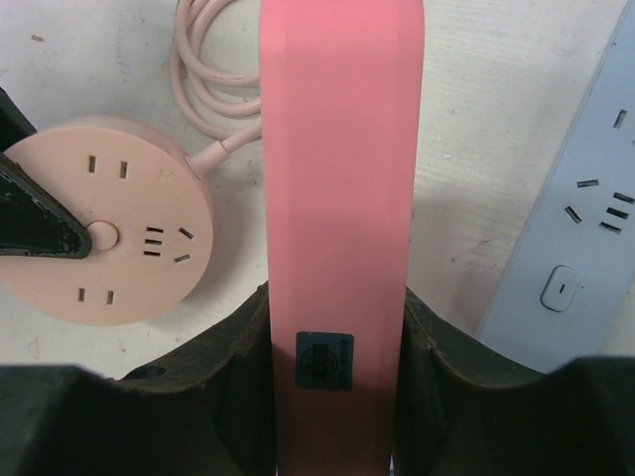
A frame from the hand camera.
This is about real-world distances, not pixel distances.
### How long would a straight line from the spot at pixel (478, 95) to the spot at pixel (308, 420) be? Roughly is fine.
Somewhere around 18 centimetres.

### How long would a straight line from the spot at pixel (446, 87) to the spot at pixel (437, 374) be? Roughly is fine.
Somewhere around 18 centimetres.

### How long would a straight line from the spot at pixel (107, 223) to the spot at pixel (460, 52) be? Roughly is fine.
Somewhere around 19 centimetres.

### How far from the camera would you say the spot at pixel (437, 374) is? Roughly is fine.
I'd estimate 7 centimetres.

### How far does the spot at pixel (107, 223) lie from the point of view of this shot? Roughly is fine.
Around 20 centimetres.

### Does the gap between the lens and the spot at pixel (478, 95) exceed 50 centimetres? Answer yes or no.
No.

